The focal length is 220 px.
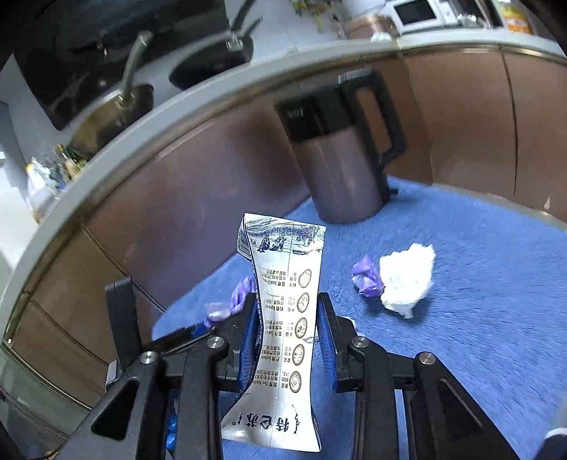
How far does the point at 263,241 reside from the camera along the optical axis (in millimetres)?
124

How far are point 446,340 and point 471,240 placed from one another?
0.503ft

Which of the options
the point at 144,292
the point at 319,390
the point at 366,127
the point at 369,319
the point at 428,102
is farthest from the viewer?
the point at 428,102

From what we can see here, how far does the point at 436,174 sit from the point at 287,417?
3.742ft

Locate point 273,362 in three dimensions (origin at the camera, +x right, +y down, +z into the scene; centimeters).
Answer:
(-0.5, 6.3, 9.4)

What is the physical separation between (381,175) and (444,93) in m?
0.685

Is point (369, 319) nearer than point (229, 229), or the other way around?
point (369, 319)

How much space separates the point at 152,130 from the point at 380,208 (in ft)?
1.430

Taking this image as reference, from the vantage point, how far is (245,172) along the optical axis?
451 mm

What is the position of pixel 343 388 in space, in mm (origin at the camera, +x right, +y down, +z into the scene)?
(21, 54, 61)

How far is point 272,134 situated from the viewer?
0.459 m

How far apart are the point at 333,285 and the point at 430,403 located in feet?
0.841

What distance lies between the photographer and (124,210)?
342mm

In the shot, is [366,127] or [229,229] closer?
[366,127]

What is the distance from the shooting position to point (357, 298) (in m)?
0.259

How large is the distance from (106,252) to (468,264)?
0.591 metres

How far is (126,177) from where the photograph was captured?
0.330 metres

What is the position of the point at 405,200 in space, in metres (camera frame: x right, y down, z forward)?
(0.220, -0.056, 0.361)

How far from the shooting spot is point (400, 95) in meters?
0.656

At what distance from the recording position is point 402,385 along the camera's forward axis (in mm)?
58

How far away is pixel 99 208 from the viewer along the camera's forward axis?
1.026ft

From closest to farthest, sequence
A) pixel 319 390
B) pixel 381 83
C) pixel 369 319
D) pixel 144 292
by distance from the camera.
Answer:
1. pixel 319 390
2. pixel 369 319
3. pixel 381 83
4. pixel 144 292

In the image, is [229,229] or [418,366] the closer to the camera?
[418,366]
